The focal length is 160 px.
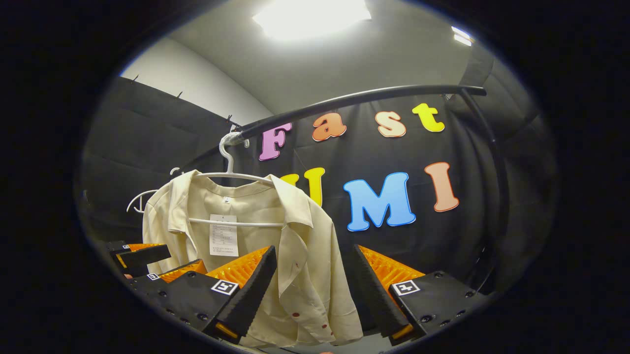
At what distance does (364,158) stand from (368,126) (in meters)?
0.245

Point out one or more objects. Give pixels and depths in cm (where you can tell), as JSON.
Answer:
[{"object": "white hanger", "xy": [231, 169]}, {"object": "black rail", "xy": [354, 101], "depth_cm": 17.9}, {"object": "paper tag", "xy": [224, 235], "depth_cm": 22.9}, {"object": "cream shirt", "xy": [290, 246], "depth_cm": 21.5}]

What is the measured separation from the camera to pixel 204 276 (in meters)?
0.062

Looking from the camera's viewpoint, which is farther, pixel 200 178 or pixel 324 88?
pixel 324 88

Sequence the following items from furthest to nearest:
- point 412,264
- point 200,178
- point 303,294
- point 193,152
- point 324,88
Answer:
point 324,88, point 193,152, point 412,264, point 200,178, point 303,294

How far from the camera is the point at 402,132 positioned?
0.770 m

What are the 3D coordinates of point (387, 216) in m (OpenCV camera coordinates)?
(0.338, 0.192, 0.669)

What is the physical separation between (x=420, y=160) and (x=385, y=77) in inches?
78.52

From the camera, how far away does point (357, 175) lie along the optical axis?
0.783 meters

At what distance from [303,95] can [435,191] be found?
2.436m

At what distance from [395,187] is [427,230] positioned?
0.305 meters

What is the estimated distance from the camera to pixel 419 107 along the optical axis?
2.522 ft

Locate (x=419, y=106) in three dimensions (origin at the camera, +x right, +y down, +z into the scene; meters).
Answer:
(0.689, -0.563, 0.771)

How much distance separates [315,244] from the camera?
0.769 feet

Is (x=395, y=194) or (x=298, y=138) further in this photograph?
(x=298, y=138)

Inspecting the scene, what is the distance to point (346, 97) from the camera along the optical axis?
0.179 m

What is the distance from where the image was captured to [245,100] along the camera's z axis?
200.8 cm

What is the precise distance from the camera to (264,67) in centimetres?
155.3
